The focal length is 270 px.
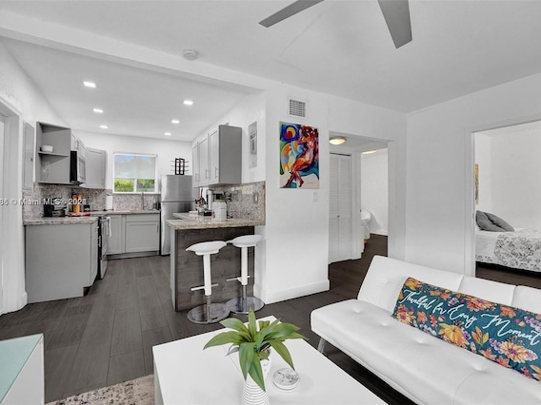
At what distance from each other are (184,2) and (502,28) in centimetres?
262

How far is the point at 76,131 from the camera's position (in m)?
5.55

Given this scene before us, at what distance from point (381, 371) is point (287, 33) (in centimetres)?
259

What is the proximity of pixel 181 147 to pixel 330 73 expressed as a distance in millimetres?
4554

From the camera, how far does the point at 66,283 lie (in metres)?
3.21

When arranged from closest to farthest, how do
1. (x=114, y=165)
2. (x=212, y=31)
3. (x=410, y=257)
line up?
(x=212, y=31) < (x=410, y=257) < (x=114, y=165)

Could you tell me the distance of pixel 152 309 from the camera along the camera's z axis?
2.95 m

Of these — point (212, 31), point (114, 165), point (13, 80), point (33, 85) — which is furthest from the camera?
point (114, 165)

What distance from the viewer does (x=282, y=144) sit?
325cm

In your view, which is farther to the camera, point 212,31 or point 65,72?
point 65,72

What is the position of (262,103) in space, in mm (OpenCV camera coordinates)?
(-102, -1215, 3241)

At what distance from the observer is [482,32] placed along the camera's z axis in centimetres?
232

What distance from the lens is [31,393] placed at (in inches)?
52.2

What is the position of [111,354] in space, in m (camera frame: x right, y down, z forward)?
(-1.25, 1.20, 2.09)

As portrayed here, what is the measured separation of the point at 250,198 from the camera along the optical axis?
3.55 meters

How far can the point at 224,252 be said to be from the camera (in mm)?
3228

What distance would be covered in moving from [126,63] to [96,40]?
27cm

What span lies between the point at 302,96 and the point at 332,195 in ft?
7.59

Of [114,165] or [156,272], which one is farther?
[114,165]

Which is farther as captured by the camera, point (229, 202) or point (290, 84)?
point (229, 202)

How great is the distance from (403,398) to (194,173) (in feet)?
14.7

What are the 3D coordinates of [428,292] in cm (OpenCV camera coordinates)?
(104, 60, 176)

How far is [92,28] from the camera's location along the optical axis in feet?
7.40
